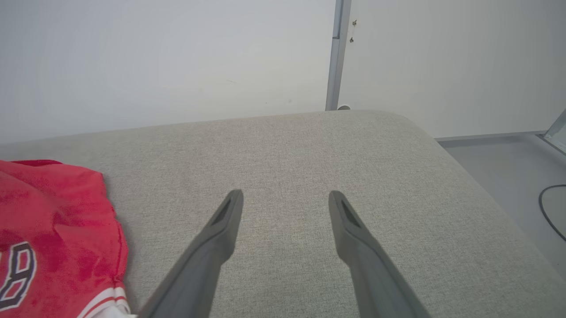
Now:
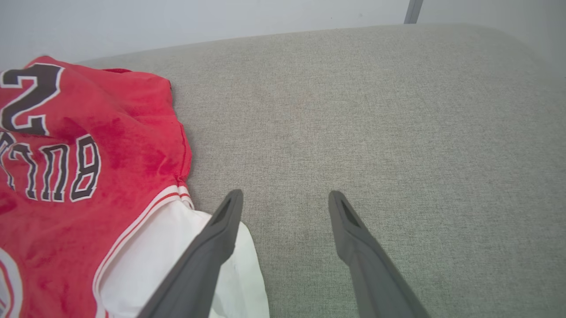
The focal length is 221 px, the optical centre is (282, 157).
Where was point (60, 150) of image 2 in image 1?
out of view
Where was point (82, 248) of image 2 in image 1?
out of view
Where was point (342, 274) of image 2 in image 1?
out of view
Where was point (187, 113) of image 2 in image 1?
[114, 206]
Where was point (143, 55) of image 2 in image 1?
[82, 142]
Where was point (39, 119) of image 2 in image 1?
out of view
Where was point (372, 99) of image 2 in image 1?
[284, 185]
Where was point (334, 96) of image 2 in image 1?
[253, 184]
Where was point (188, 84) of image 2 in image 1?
[120, 175]
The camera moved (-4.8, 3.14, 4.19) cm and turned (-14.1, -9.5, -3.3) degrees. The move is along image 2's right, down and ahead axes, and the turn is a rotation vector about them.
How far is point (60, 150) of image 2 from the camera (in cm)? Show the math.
Match in image 1: out of view, so can't triangulate
Estimated depth ≈ 20.1 cm
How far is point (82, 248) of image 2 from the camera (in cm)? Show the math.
Match in image 1: out of view, so can't triangulate
Estimated depth ≈ 17.4 cm
